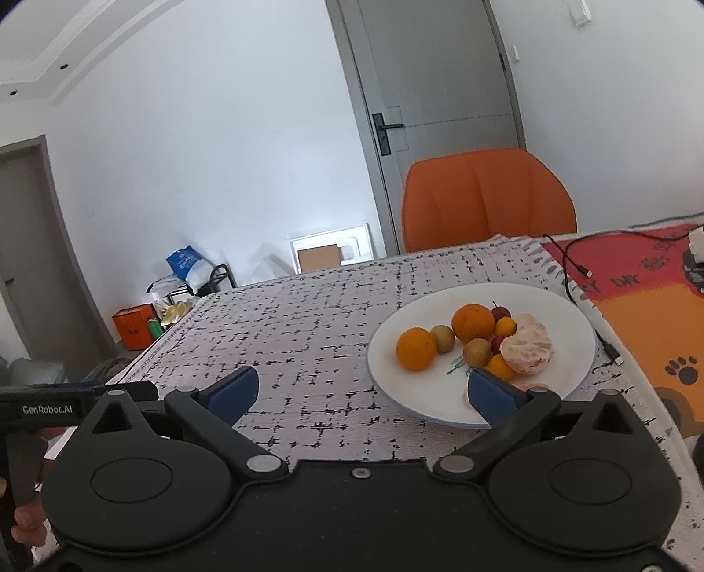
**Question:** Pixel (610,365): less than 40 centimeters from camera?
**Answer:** yes

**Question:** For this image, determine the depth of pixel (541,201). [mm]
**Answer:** Approximately 743 millimeters.

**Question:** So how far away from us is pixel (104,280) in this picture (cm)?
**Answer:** 216 centimeters, roughly.

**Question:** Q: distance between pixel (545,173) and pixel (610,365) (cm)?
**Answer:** I get 68 centimeters.

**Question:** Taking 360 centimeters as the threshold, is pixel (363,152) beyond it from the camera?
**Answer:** no

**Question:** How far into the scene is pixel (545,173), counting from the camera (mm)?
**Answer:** I'd say 733 millimeters.

